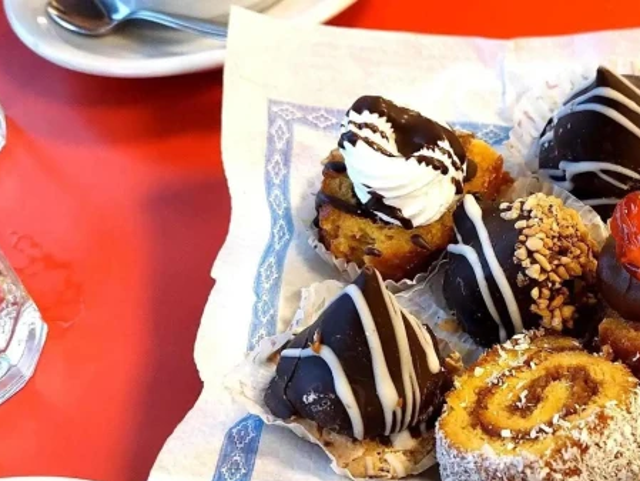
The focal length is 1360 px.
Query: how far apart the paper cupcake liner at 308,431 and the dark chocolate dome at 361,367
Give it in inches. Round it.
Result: 1 inch.
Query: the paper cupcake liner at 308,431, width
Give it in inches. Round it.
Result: 2 inches.
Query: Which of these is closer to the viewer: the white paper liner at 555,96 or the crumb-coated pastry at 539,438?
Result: The crumb-coated pastry.
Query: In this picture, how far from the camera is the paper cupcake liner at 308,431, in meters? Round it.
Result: 0.34 meters.
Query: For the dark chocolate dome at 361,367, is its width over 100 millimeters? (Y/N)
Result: N.
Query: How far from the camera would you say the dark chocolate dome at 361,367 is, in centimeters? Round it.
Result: 33 centimeters.
